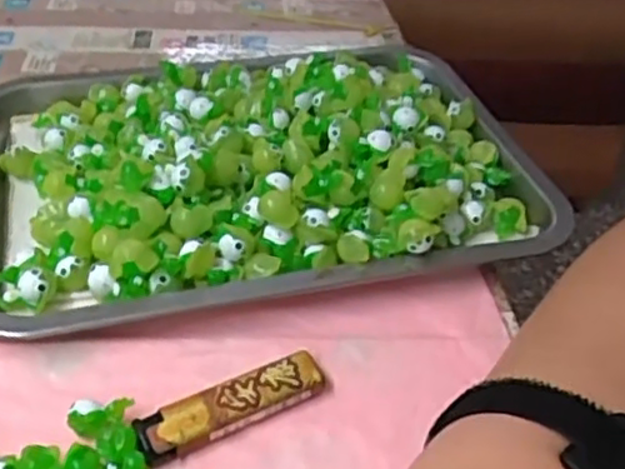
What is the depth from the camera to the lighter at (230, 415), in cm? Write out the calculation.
Opposite edges: (139, 446), (319, 365)
Physical size across the view ≈ 8.1 cm
Apparent size = √((319 − 139)² + (446 − 365)²) = 197 px
Focal length ≈ 760 px
Depth = focal length × physical size ÷ apparent size = 760 × 8.1 ÷ 197 = 31.2 cm
